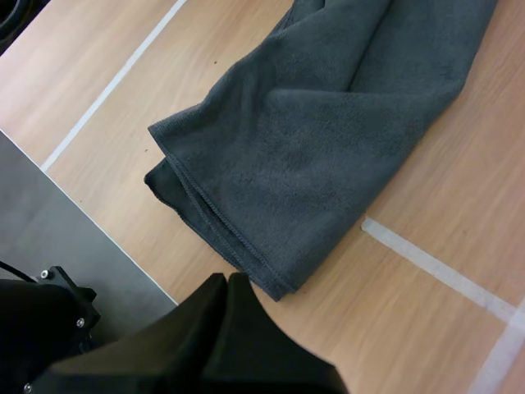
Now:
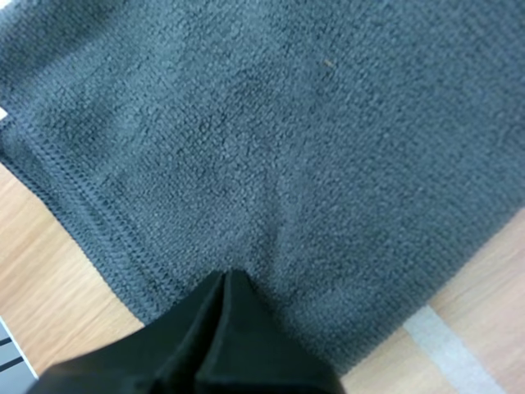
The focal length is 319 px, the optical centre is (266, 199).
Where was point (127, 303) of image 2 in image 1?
[271, 286]
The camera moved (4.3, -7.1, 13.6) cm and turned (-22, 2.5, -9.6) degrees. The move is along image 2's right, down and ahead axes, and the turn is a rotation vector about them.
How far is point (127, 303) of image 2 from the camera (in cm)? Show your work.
Match in image 1: (271, 286)
Lens distortion: small
Without the rotation = (271, 286) rotated by (22, -2.5, 9.6) degrees = (253, 160)
Shift in y = 160 - 303 = -143 px
Pixels from centre = 160 - 199 = -39 px
Depth = (focal length * move down - pixels from centre * move ahead) / shift = (319 * (-7.1) - (-39) * 13.6) / (-143) = (-2264.9 - (-530.4)) / (-143) = -1734.5 / (-143) = 12.1 cm
